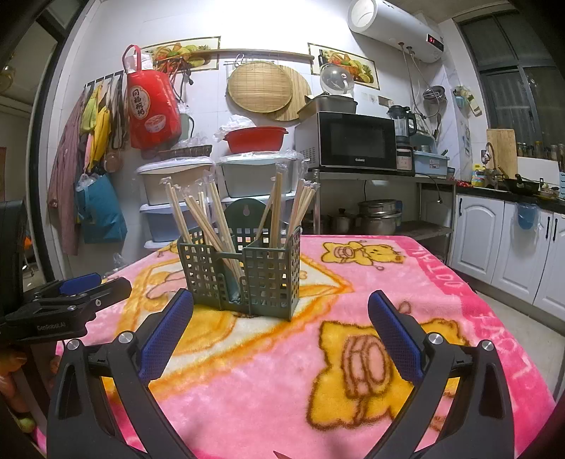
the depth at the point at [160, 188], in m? 0.802
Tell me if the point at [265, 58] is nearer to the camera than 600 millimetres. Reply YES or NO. NO
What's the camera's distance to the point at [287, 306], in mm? 282
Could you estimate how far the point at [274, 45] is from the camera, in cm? 103.3
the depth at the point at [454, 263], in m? 1.256
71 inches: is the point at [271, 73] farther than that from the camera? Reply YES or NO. NO
